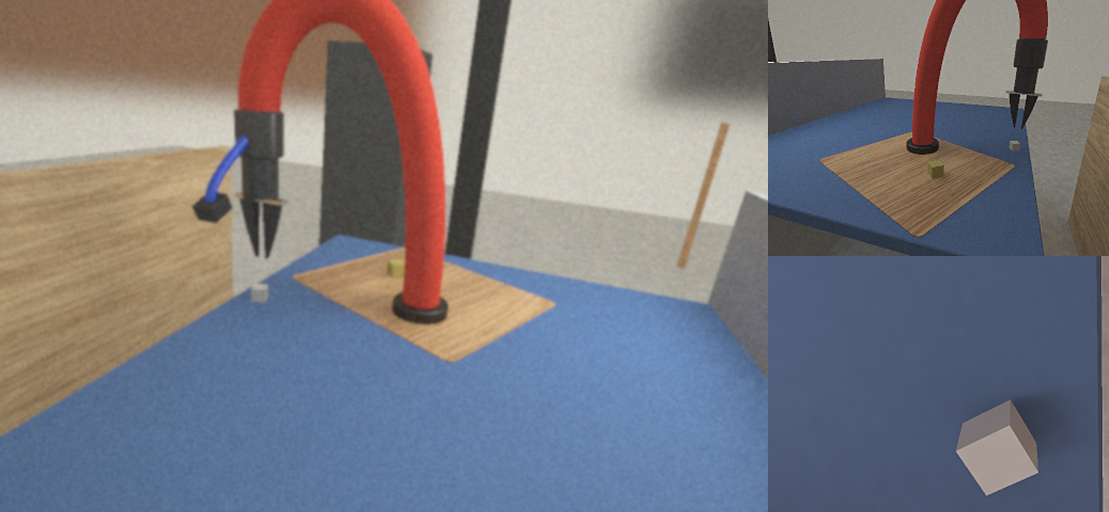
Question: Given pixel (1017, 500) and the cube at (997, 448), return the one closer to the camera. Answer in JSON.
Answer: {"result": "cube at (997, 448)"}

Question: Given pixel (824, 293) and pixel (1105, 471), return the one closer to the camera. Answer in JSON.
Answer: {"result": "pixel (824, 293)"}

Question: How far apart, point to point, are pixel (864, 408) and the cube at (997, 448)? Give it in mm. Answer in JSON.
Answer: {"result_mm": 58}

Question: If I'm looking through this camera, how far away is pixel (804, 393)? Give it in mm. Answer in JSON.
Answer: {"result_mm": 179}

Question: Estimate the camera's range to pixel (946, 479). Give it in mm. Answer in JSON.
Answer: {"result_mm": 184}

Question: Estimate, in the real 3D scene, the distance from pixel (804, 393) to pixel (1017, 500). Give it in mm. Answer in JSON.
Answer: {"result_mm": 98}

